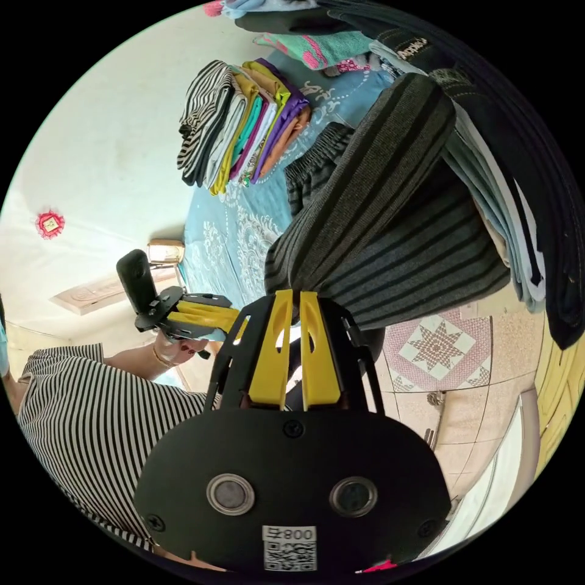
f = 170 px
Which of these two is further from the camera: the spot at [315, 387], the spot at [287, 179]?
Looks like the spot at [287, 179].
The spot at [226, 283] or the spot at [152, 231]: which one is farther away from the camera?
It would be the spot at [152, 231].
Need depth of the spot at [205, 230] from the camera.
Its depth is about 99.1 cm.
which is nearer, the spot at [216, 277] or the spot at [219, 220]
Looks like the spot at [219, 220].
